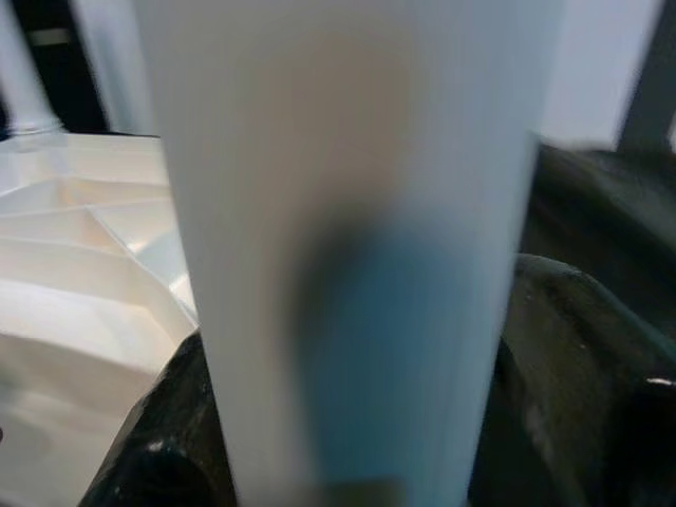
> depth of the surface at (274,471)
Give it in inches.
Roughly 2.4 inches.
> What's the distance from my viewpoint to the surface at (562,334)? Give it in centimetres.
Roughly 6.3 centimetres.
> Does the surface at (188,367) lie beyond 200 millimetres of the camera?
Nope.
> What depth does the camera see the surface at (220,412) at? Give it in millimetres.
Roughly 63 millimetres.
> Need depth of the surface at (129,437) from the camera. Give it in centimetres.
Roughly 5.7 centimetres.
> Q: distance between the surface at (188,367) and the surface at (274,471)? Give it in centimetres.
Roughly 2.0 centimetres.
